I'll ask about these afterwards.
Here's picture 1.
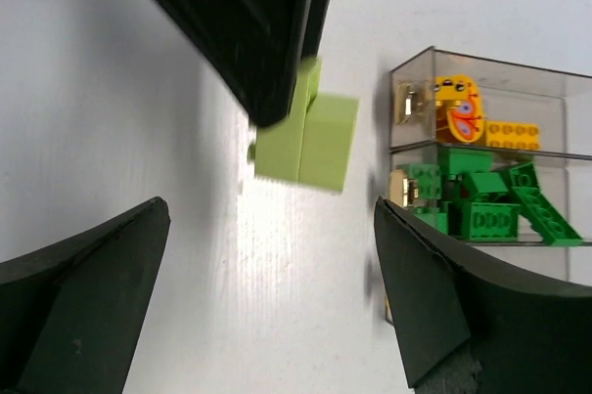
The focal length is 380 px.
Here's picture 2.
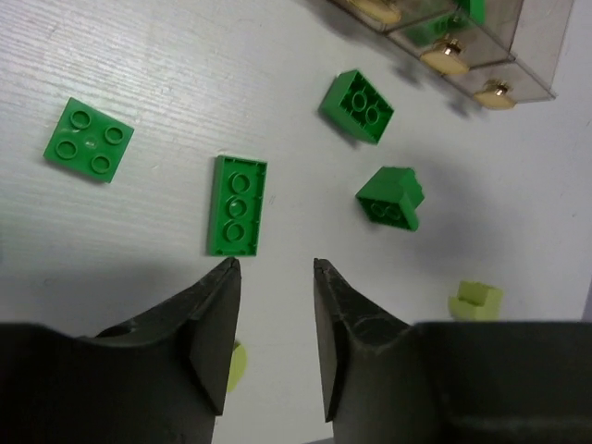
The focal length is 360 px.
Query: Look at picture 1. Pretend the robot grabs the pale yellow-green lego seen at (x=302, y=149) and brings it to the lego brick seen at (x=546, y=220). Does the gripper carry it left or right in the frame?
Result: Right
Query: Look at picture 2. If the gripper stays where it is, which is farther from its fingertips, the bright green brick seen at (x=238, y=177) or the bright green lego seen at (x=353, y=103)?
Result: The bright green lego
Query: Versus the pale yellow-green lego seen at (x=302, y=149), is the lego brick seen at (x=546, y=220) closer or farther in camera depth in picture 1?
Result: Farther
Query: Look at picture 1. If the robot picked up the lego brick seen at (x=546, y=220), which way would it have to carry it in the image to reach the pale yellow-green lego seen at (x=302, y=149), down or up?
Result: Up
